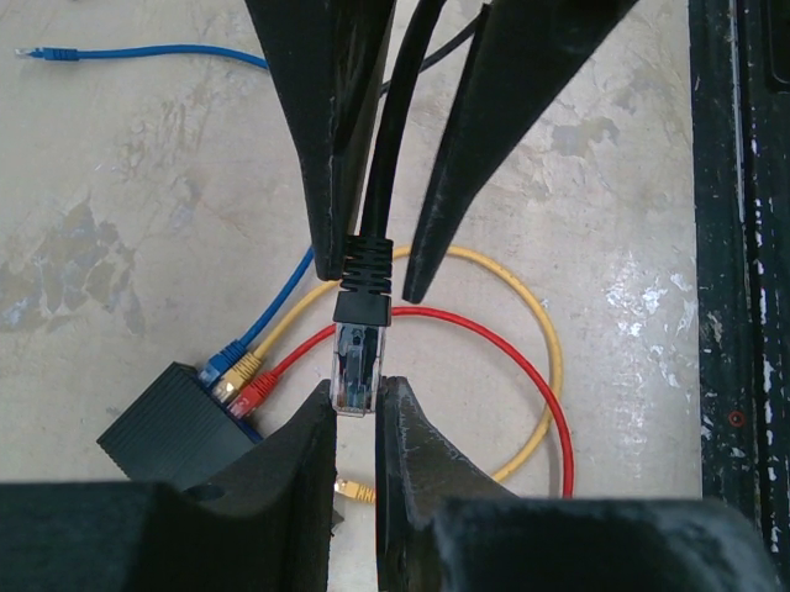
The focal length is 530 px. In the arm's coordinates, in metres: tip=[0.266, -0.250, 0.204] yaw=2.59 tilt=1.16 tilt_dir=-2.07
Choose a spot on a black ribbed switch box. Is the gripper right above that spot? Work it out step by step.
Black ribbed switch box: at (173, 440)
Where the gripper would land: (366, 387)
Gap right in the image ≈ -0.140 m
Gap up in the image ≈ -0.007 m
Image right, in the arm's axes = (cos(yaw), sin(yaw)) = (cos(2.59), sin(2.59)) = (-0.852, 0.524)
Image up, in the arm's axes = (-sin(yaw), cos(yaw)) = (-0.524, -0.852)
Move = gap right × image right + gap up × image up = -0.140 × (-0.852, 0.524) + (-0.007) × (-0.524, -0.852) = (0.123, -0.067) m
Target = tip + move = (0.266, -0.250) + (0.123, -0.067) = (0.389, -0.317) m
Length of the move = √(0.123² + (-0.067)²) = 0.140 m
Lined up (within 0.02 m)? 0.140 ≥ 0.02, so no
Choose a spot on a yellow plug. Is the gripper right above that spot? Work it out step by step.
Yellow plug: at (235, 379)
Where the gripper would land: (366, 387)
Gap right in the image ≈ -0.110 m
Gap up in the image ≈ 0.031 m
Image right, in the arm's axes = (cos(yaw), sin(yaw)) = (cos(2.59), sin(2.59)) = (-0.852, 0.524)
Image up, in the arm's axes = (-sin(yaw), cos(yaw)) = (-0.524, -0.852)
Move = gap right × image right + gap up × image up = -0.110 × (-0.852, 0.524) + 0.031 × (-0.524, -0.852) = (0.077, -0.084) m
Target = tip + move = (0.266, -0.250) + (0.077, -0.084) = (0.343, -0.334) m
Length of the move = √(0.077² + (-0.084)²) = 0.114 m
Lined up (within 0.02 m)? 0.114 ≥ 0.02, so no
